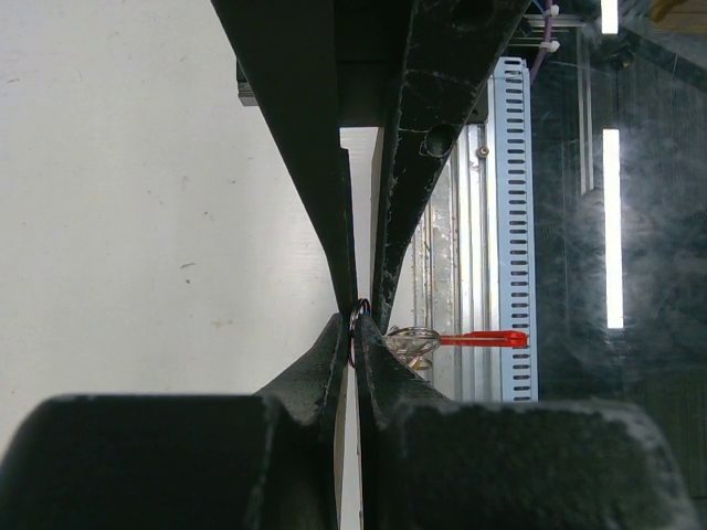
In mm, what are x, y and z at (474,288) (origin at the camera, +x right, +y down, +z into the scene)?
(125, 20, 448)

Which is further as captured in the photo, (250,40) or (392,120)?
(392,120)

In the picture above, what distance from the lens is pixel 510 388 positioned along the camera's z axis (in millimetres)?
446

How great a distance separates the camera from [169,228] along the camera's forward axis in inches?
17.45

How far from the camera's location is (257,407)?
0.112 ft

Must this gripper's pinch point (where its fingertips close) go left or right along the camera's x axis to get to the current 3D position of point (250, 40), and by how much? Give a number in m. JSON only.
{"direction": "left", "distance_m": 0.020}

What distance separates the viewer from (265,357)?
1.448 ft

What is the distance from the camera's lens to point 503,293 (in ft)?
1.473

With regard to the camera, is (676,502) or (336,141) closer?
(676,502)

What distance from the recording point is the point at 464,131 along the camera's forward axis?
455 mm

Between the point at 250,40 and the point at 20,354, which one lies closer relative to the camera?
the point at 250,40

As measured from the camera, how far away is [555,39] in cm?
46.0

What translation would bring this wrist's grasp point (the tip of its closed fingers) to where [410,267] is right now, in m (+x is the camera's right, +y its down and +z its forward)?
(0.058, -0.020, 0.300)

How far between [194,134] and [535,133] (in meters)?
0.357

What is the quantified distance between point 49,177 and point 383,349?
478 mm

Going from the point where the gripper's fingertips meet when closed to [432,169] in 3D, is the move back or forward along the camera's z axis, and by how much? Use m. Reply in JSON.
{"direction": "back", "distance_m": 0.035}

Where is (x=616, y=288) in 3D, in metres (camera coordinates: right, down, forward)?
(0.277, 0.020, 0.452)

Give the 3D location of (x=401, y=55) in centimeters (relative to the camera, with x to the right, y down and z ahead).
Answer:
(1.0, -4.5, 9.0)

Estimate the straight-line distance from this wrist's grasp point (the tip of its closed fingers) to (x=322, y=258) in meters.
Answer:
0.300

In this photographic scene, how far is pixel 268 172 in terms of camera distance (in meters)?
0.447

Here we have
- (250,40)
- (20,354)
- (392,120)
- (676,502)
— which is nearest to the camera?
(676,502)

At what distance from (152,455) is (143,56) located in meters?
0.522

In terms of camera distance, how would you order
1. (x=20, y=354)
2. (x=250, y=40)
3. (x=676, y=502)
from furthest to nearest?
(x=20, y=354) > (x=250, y=40) > (x=676, y=502)

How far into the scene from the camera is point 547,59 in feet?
1.506

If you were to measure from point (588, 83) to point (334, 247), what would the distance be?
1.505ft

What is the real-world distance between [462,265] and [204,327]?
0.892 feet

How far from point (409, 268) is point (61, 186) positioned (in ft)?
1.213
